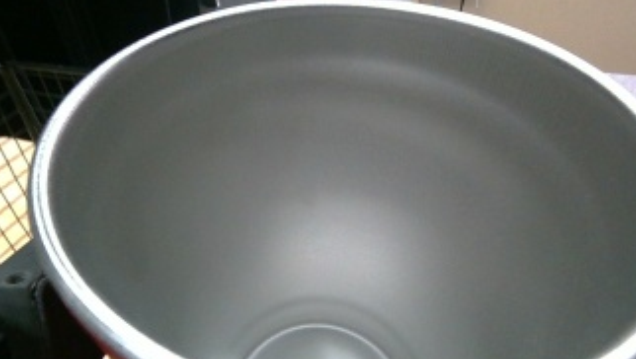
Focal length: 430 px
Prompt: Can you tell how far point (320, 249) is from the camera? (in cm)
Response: 16.7 cm

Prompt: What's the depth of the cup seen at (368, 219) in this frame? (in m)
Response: 0.163 m

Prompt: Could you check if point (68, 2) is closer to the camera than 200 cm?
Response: yes

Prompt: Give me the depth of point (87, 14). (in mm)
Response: 1259 mm

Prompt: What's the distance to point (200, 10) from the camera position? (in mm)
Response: 1257 mm

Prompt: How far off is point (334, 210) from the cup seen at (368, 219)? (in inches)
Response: 0.5 in

